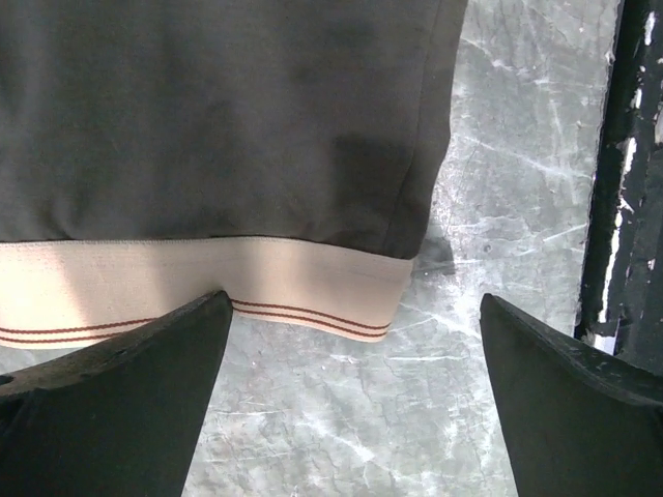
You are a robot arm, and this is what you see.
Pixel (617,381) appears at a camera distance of 74 millimeters.
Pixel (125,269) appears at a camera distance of 145 millimeters.
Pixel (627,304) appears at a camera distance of 176 millimeters.
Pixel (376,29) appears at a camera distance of 129 millimeters.
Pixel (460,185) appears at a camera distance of 150 millimeters.
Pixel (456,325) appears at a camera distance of 172 millimeters.
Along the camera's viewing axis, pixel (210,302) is 139 millimeters out.
